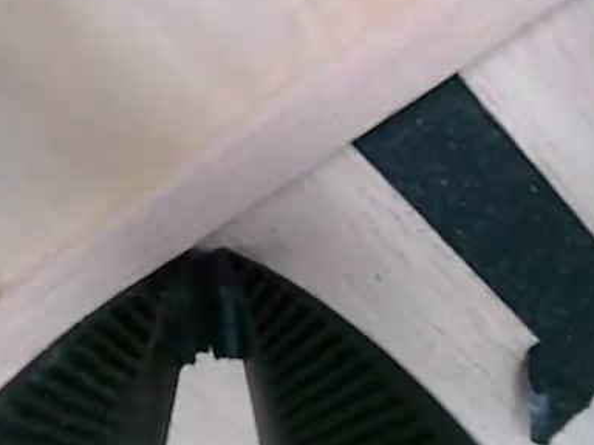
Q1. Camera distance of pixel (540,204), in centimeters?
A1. approximately 12 cm

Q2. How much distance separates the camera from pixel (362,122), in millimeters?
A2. approximately 108 mm

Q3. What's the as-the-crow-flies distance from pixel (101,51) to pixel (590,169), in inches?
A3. approximately 3 in

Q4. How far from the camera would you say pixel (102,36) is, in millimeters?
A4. approximately 99 mm

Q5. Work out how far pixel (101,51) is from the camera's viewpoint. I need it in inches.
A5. approximately 4 in

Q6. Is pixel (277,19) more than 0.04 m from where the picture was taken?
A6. yes

